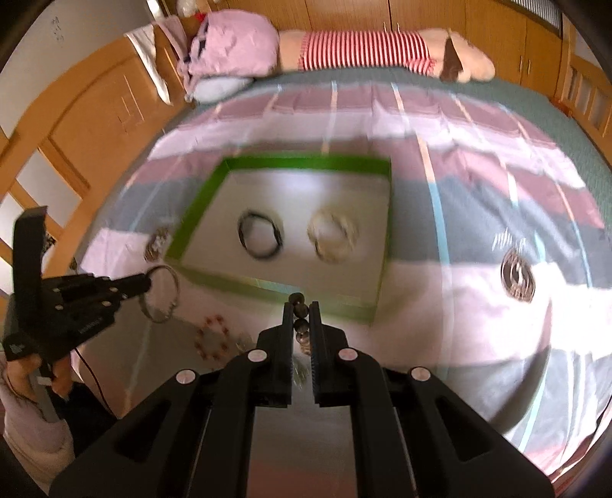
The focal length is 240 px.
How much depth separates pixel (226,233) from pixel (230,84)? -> Around 12.9 inches, I think.
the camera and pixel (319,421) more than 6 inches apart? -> yes
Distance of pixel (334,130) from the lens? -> I'd say 18.6 inches.
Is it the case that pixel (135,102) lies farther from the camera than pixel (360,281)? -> yes
